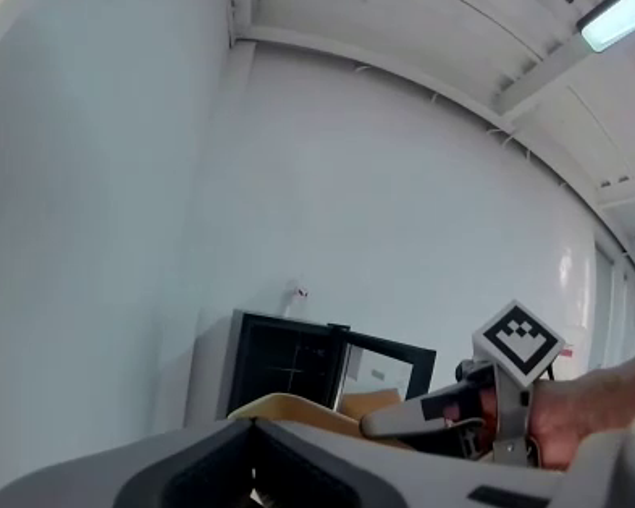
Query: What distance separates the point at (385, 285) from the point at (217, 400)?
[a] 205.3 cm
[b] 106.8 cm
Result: [b]
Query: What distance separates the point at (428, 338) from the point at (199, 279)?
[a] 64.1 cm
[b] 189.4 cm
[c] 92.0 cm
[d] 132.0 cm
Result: [d]
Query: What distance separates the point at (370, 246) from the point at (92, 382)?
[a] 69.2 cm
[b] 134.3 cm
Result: [b]
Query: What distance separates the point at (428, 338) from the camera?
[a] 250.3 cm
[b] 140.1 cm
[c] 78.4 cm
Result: [b]
